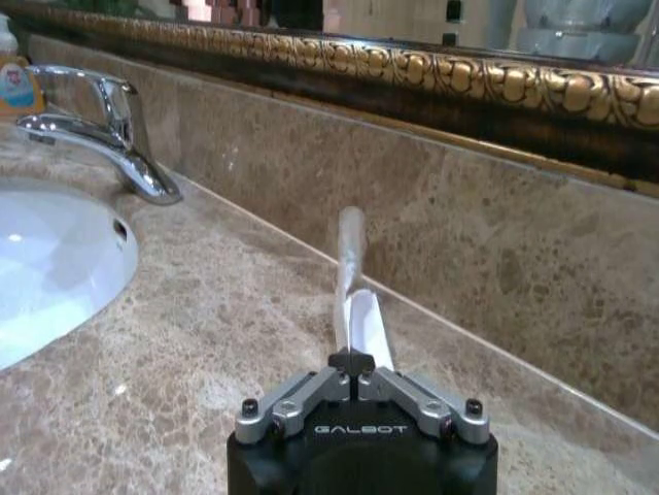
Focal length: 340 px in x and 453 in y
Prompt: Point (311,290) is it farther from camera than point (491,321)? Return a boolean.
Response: True

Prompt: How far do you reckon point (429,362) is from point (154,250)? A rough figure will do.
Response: Straight-line distance, point (429,362) to point (154,250): 31 centimetres.

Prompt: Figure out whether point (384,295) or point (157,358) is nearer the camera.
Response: From the camera's viewpoint, the closer of point (157,358) and point (384,295) is point (157,358).

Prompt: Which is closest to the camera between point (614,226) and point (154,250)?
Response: Of point (154,250) and point (614,226), the one nearer the lens is point (614,226).

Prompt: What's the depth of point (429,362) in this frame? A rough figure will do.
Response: The z-distance from the camera to point (429,362) is 28 centimetres.

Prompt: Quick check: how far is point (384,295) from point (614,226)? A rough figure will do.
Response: distance from point (384,295) to point (614,226) is roughly 19 centimetres

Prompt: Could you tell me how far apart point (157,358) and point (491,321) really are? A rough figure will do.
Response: The Euclidean distance from point (157,358) to point (491,321) measures 28 centimetres.

